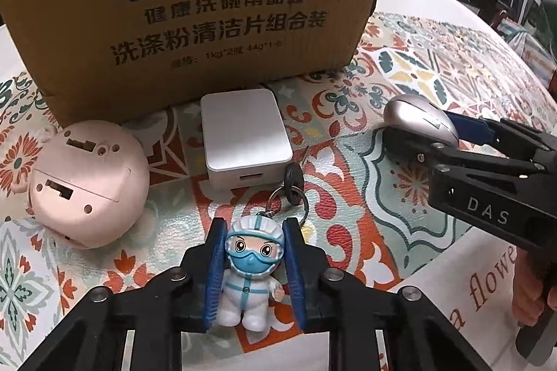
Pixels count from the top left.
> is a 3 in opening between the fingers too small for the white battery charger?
Nope
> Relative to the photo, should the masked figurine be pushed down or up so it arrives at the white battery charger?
Up
